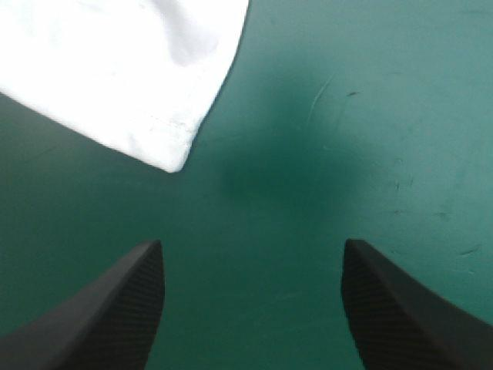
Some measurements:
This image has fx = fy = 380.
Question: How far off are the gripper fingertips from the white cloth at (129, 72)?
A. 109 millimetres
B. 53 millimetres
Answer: A

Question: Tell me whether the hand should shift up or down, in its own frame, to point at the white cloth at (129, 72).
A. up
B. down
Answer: A

